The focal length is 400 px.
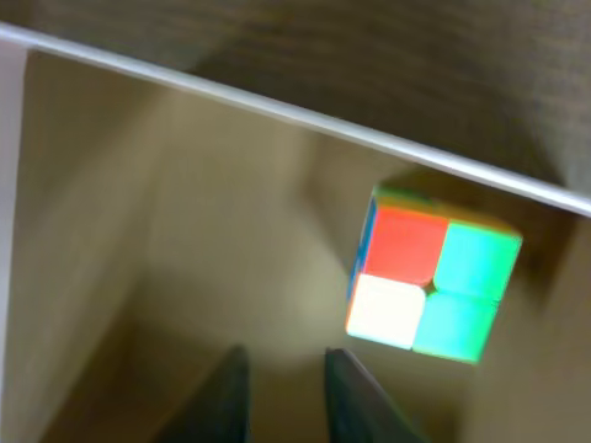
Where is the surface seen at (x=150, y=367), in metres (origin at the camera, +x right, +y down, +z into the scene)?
(-0.086, 0.086, 0.235)

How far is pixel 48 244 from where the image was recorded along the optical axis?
0.136 meters

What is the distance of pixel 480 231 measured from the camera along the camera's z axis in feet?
0.444

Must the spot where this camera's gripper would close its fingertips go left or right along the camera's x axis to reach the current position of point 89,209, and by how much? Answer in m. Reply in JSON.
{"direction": "left", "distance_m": 0.078}

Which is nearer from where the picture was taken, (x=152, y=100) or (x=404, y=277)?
(x=404, y=277)

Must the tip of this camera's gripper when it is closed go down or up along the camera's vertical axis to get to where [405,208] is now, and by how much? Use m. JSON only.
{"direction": "up", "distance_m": 0.039}

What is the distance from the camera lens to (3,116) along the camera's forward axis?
10.4 centimetres

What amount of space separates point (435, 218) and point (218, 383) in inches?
3.72

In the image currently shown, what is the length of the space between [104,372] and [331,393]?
6.64 inches

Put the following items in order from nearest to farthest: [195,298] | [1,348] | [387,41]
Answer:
1. [1,348]
2. [387,41]
3. [195,298]

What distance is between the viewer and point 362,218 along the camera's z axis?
19.3 centimetres

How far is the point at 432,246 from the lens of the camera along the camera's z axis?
0.139m

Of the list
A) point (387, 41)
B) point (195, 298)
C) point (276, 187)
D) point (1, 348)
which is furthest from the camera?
point (195, 298)

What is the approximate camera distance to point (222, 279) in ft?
0.699

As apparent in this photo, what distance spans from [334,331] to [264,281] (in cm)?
4.5

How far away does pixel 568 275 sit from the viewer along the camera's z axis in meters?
0.178

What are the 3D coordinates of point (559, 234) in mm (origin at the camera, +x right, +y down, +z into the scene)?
(119, 6, 180)

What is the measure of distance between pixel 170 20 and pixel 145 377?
19.7 centimetres

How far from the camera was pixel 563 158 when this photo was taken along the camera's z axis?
172mm

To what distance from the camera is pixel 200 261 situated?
0.699ft

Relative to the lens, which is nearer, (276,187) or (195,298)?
(276,187)

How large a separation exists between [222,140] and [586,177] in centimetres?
16.4

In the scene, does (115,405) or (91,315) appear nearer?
(91,315)

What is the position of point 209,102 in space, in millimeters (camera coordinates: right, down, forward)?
(-41, -57, 192)

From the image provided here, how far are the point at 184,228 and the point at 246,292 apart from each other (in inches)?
1.87

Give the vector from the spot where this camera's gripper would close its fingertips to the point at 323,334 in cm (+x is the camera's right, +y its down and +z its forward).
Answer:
(1.6, 2.5, 11.6)

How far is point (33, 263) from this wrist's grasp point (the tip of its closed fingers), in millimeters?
96
